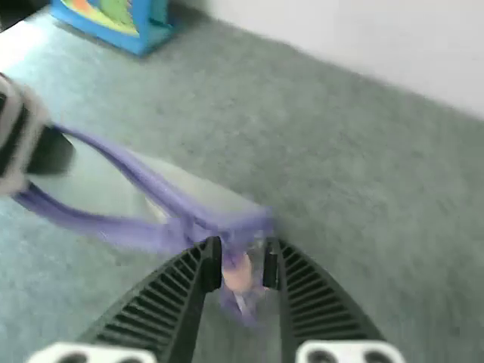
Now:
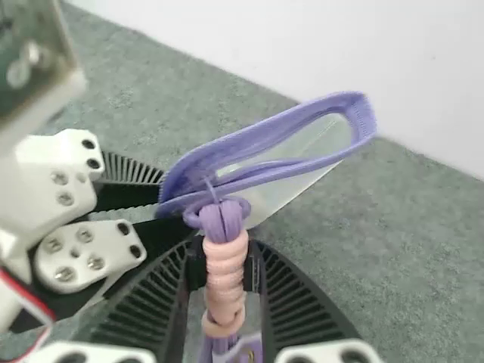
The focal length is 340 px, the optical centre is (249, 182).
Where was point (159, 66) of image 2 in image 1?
[308, 86]
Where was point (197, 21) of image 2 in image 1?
[356, 32]
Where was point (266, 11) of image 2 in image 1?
[452, 21]
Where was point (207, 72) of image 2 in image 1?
[362, 91]
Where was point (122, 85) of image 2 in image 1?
[269, 110]
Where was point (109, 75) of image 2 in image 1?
[256, 98]
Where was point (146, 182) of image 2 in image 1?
moved
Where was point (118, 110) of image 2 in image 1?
[265, 139]
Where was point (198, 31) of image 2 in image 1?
[356, 43]
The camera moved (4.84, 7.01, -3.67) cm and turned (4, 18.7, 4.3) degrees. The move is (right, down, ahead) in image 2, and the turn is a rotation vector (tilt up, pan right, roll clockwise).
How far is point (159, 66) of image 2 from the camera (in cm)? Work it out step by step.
In image 1: (308, 86)
Lens distortion: small
With the camera's turn undone = (308, 86) rotated by (-4, -18.7, -4.3) degrees = (190, 111)
Shift in y = 111 - 66 = 45 px
Pixels from centre = 111 - 182 = -71 px
Depth = (focal length * move down - pixels from centre * move ahead) / shift = (340 * 7.01 - (-71) * (-3.67)) / 45 = (2383.4 - 260.57) / 45 = 2122.83 / 45 = 47.2 cm
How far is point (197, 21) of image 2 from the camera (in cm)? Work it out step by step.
In image 1: (356, 32)
Lens distortion: small
With the camera's turn undone = (356, 32) rotated by (-4, -18.7, -4.3) degrees = (231, 62)
Shift in y = 62 - 21 = 41 px
Pixels from centre = 62 - 182 = -120 px
Depth = (focal length * move down - pixels from centre * move ahead) / shift = (340 * 7.01 - (-120) * (-3.67)) / 41 = (2383.4 - 440.4) / 41 = 1943 / 41 = 47.4 cm
